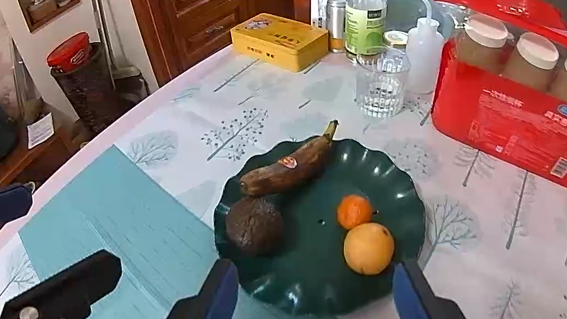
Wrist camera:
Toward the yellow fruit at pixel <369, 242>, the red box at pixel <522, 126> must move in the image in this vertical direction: down.
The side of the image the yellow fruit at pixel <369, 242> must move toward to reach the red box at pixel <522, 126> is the right.
